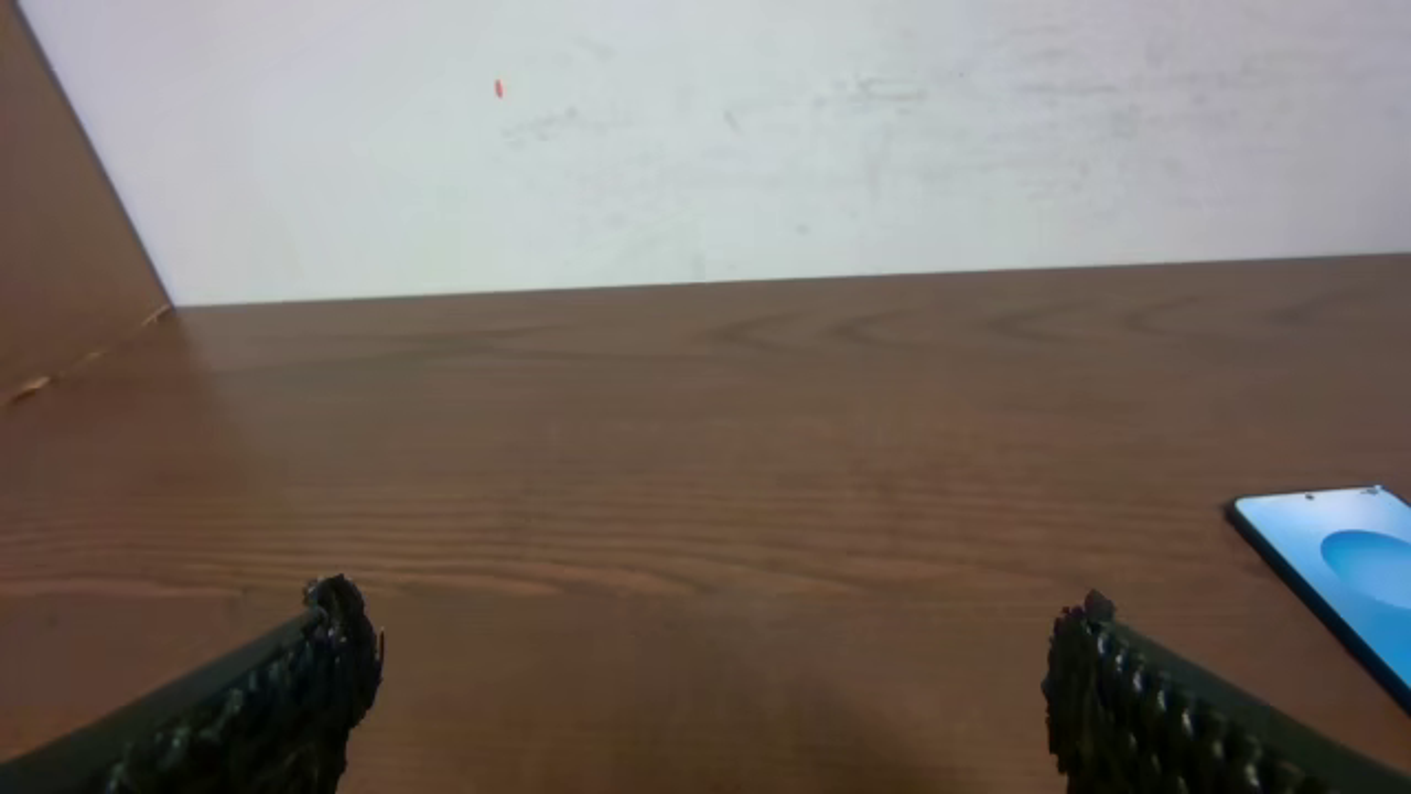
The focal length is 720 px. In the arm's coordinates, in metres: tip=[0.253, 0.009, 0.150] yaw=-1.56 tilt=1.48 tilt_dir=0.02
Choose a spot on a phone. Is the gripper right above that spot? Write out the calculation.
Phone: pixel (1330, 537)
Going straight down, the gripper lands: below the picture
Offset right in the picture ≈ 0.263 m
Offset up in the picture ≈ 0.173 m
Picture right, in the arm's axes = (cos(yaw), sin(yaw)) = (cos(-1.56), sin(-1.56)) = (0.011, -1.000)
Picture up, in the arm's axes = (-sin(yaw), cos(yaw)) = (1.000, 0.011)
Move = offset right · picture right + offset up · picture up = 0.263 · (0.011, -1.000) + 0.173 · (1.000, 0.011) = (0.176, -0.261) m
New position = tip + move = (0.253, 0.009) + (0.176, -0.261) = (0.429, -0.252) m
Length of the move = √(0.176² + (-0.261)²) = 0.315 m
Lined up (within 0.02 m)? 0.315 ≥ 0.02, so no
